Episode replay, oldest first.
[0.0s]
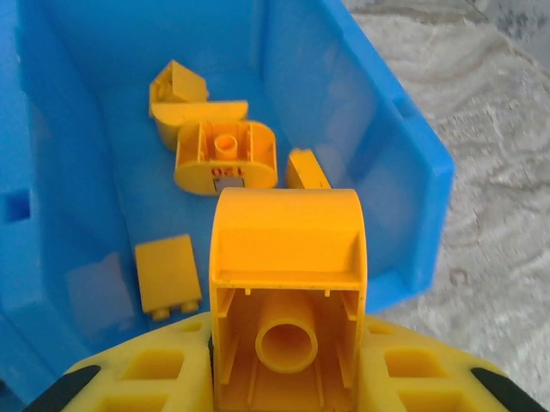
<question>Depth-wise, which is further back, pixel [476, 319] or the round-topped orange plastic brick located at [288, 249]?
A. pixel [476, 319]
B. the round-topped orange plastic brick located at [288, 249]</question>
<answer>A</answer>
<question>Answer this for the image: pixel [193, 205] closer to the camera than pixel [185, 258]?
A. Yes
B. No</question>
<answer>B</answer>
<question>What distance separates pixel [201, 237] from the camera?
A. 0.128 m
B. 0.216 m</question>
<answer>B</answer>
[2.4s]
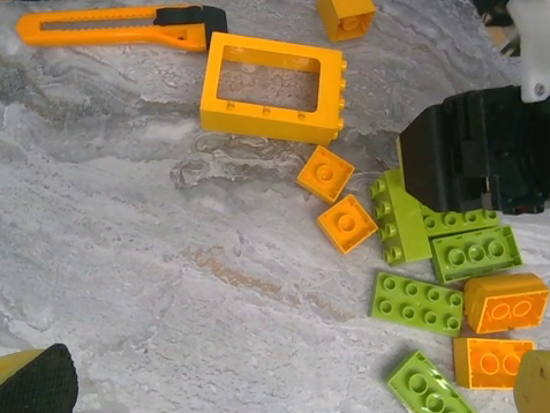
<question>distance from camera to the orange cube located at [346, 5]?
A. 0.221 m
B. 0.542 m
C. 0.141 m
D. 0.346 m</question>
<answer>D</answer>
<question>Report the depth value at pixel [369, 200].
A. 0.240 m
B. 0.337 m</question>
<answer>B</answer>
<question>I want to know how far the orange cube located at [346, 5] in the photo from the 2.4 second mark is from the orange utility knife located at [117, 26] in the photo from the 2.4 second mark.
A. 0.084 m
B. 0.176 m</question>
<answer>B</answer>
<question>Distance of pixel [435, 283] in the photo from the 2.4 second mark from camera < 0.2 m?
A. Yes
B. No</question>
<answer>B</answer>
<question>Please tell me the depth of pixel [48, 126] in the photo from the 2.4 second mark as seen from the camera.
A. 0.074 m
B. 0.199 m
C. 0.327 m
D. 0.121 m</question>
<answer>C</answer>
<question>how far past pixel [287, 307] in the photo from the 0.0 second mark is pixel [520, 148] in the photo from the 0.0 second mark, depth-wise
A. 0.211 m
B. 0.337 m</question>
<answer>A</answer>
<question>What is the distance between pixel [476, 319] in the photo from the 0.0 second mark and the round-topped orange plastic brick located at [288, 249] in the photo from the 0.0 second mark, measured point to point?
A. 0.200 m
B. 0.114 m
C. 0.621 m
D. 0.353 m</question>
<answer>A</answer>
